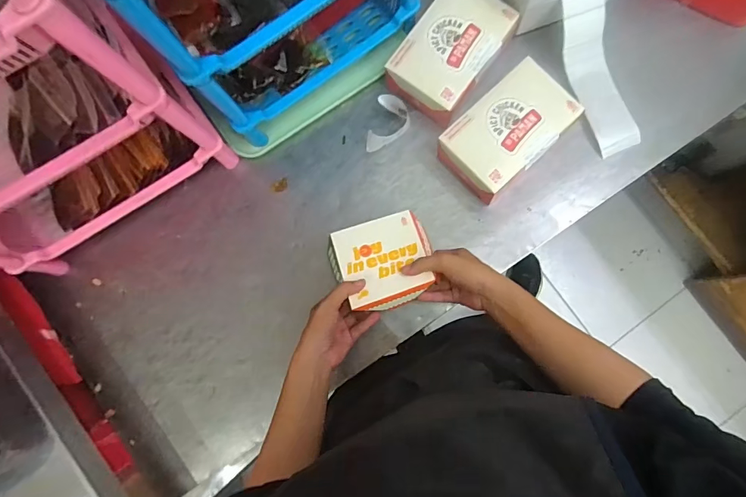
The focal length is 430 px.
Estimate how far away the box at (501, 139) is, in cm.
60.1
